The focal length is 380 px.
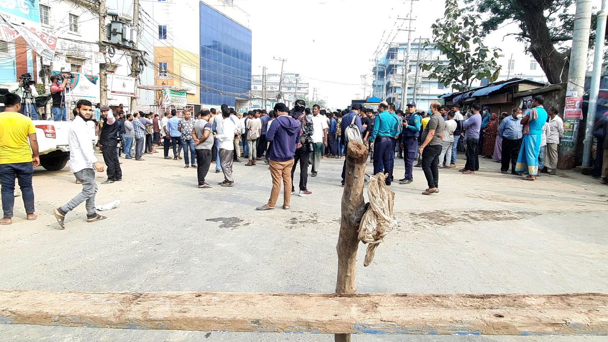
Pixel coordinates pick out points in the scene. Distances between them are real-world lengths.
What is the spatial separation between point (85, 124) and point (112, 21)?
504 inches

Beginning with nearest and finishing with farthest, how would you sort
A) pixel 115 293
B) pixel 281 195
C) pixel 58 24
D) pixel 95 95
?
pixel 115 293
pixel 281 195
pixel 95 95
pixel 58 24

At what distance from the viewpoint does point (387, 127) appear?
25.3 ft

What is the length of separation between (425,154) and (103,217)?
570 centimetres

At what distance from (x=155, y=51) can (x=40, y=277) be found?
42.5 meters

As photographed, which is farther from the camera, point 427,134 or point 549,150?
point 549,150

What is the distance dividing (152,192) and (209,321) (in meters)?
6.59

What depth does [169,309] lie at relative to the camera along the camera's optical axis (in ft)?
5.17

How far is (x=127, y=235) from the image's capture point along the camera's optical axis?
486 cm

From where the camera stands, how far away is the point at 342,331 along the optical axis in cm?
148

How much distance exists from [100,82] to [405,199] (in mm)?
13758

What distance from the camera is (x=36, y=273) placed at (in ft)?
12.0

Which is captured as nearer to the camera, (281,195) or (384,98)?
(281,195)

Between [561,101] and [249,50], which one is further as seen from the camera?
[249,50]

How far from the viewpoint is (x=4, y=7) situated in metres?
16.7

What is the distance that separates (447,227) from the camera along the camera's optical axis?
17.4ft

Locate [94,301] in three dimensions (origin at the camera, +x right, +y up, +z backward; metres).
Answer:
(-0.91, -0.57, -1.65)

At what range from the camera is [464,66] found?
17252mm

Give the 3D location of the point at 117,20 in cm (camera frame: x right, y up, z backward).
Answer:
(-785, 636, -1574)

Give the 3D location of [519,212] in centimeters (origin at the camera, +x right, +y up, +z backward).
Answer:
(346, -66, -618)

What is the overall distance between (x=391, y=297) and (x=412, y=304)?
99mm

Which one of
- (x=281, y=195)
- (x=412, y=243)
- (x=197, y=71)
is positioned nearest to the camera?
(x=412, y=243)

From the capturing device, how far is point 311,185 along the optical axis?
8508 millimetres
